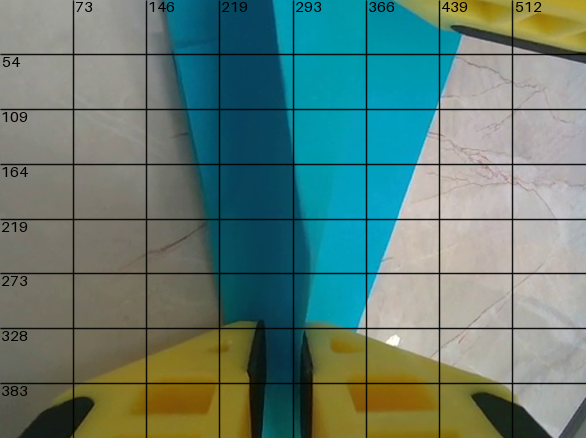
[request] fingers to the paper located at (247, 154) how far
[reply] approximately 39 mm
